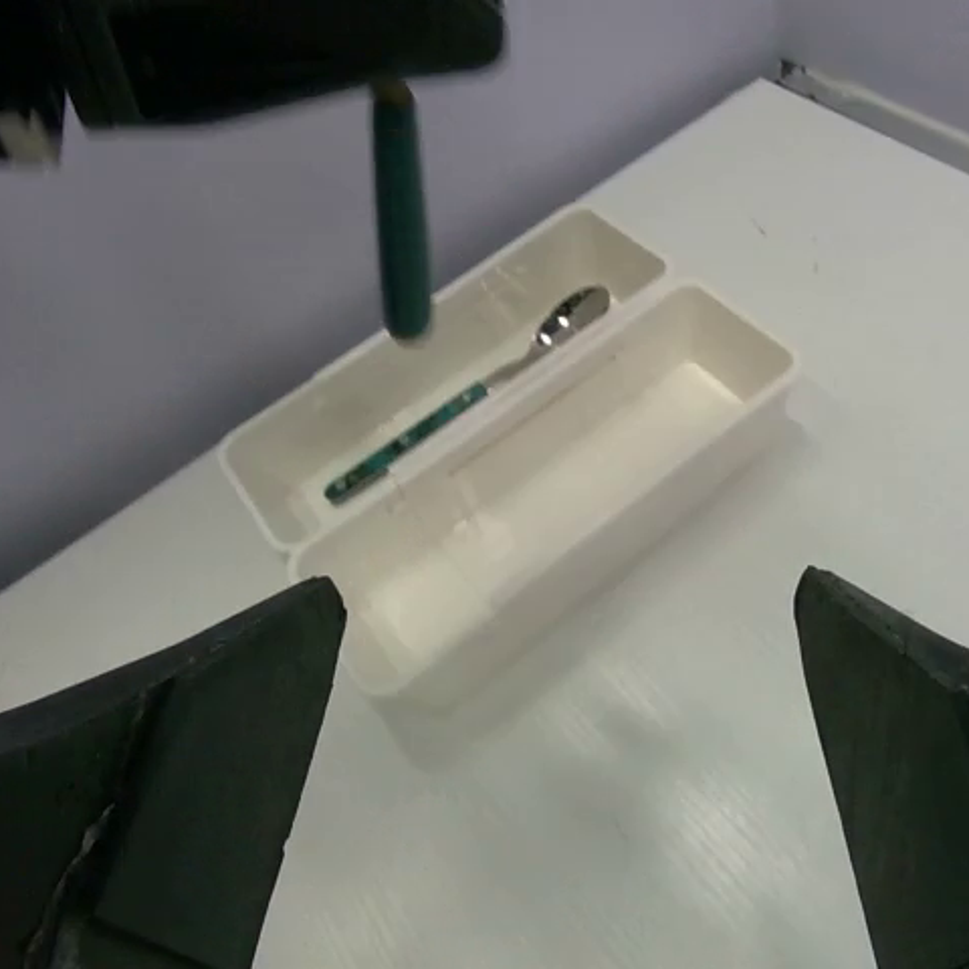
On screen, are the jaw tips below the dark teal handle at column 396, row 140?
yes
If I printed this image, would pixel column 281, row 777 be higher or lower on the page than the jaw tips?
lower
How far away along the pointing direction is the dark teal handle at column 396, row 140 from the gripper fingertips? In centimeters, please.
11.9
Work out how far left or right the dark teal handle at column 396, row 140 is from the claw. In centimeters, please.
4.5 to the left
